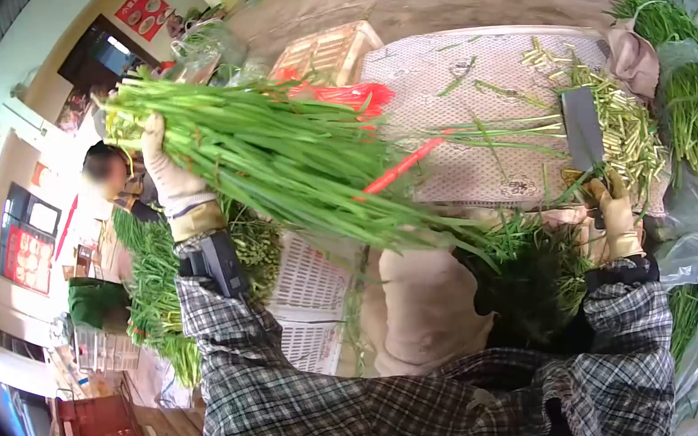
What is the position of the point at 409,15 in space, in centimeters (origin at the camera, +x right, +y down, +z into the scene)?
(30.5, -110.3, 119.4)

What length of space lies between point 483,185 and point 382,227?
0.747 feet

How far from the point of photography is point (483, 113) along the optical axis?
482mm

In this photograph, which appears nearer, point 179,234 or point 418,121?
point 179,234

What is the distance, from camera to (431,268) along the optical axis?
0.425 m

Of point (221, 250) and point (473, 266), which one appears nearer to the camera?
point (221, 250)

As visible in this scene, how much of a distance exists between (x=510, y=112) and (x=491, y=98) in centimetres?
5.6

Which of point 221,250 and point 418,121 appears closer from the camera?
point 221,250

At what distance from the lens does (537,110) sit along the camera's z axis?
428 millimetres

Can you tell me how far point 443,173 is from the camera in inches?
19.24

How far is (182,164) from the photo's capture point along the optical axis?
10.41 inches

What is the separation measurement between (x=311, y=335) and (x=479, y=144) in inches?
26.24

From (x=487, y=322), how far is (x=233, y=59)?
2.245m

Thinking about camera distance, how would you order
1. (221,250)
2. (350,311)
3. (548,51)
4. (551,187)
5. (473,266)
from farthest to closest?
1. (350,311)
2. (473,266)
3. (548,51)
4. (551,187)
5. (221,250)

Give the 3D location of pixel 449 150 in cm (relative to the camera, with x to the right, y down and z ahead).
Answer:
(19.1, -13.0, 49.6)

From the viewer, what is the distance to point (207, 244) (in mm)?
267

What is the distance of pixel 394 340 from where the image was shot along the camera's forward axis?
0.426 metres

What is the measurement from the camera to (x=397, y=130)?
1.857ft

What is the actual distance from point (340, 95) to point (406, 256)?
17.95 inches

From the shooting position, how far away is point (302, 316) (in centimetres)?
72.1

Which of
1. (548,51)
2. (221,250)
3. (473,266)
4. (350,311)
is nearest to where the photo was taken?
(221,250)

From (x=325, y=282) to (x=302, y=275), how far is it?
10.9 cm

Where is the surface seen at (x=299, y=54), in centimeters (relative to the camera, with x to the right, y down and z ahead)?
(-19.6, -60.0, 89.1)
